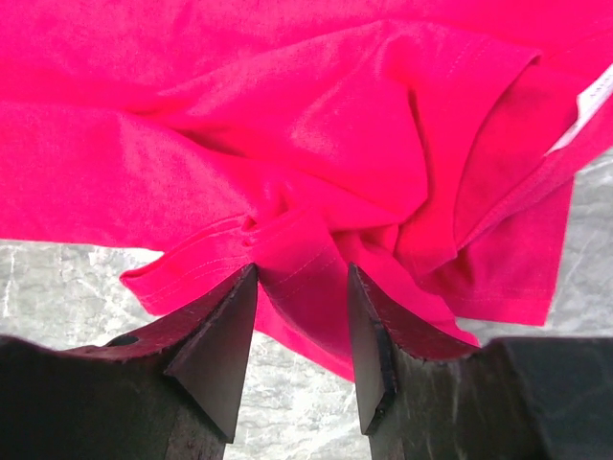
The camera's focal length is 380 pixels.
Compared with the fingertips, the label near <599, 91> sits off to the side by 13.4 centimetres to the right.
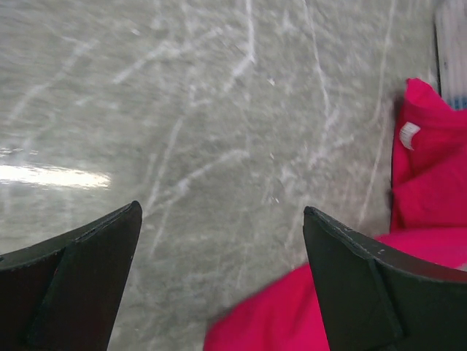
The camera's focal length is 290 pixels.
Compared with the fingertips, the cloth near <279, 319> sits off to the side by 5.8 centimetres to the right.
